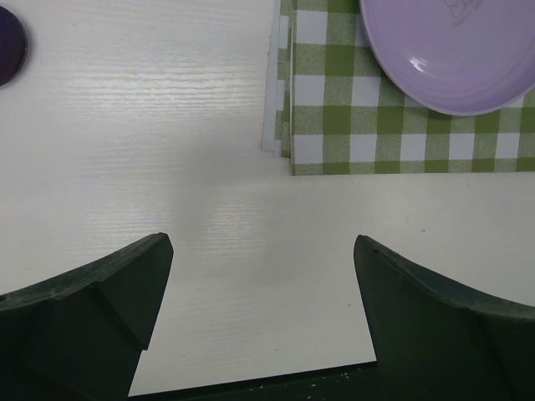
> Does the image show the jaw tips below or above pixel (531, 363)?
Above
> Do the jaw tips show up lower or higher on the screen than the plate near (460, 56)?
Lower
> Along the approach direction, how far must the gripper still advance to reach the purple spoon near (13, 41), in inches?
Roughly 5.2 in
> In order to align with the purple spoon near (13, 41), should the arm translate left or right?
Left
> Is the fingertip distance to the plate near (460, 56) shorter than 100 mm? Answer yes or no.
No
